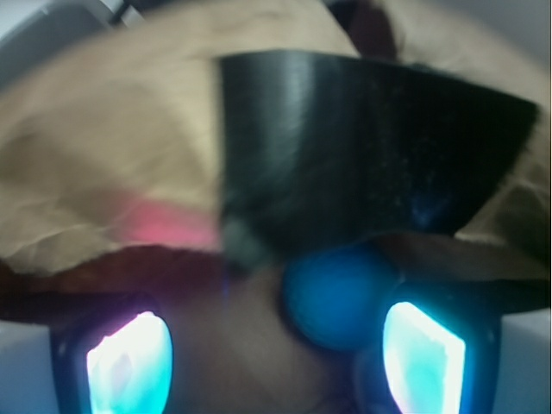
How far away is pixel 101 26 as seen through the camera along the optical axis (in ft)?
0.603

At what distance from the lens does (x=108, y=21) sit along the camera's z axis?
0.582 feet

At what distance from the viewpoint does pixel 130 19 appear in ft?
0.577

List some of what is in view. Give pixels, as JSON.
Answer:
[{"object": "blue ball", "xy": [336, 297]}]

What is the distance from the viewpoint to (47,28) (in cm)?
18.4
